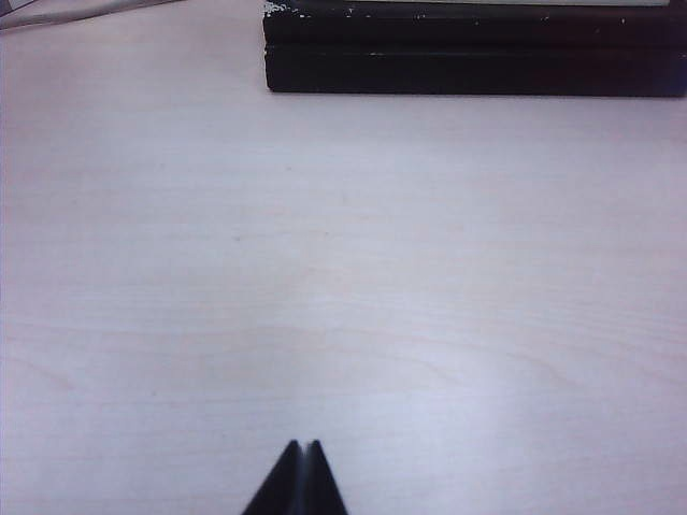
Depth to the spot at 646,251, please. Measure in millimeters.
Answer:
Around 249 millimeters.
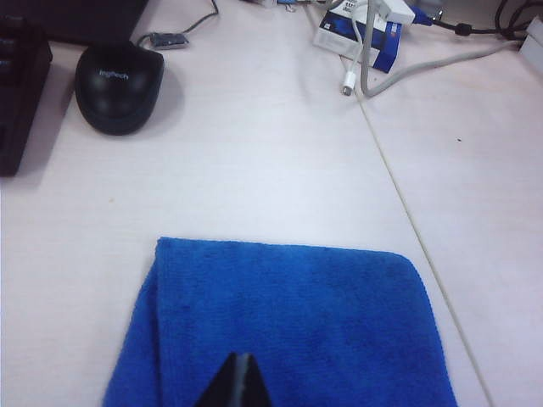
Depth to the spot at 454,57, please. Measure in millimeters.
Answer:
Around 532 millimeters.
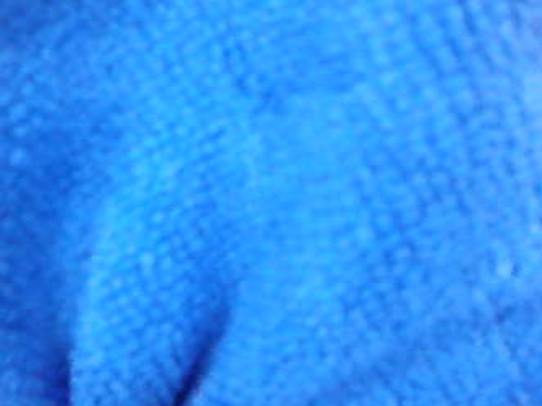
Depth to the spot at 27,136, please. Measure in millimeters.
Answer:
Around 79 millimeters.
